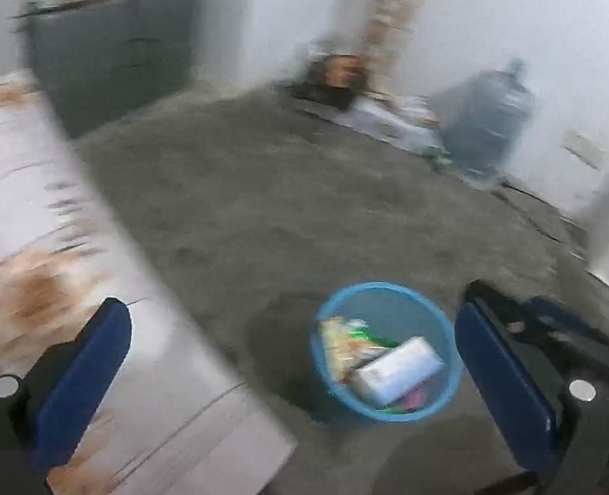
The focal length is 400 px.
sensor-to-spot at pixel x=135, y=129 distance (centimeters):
111.8
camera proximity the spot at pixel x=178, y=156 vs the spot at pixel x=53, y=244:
spot at pixel x=53, y=244
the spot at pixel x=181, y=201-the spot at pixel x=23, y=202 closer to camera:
spot at pixel x=23, y=202
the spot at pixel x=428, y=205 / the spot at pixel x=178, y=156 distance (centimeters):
77.7
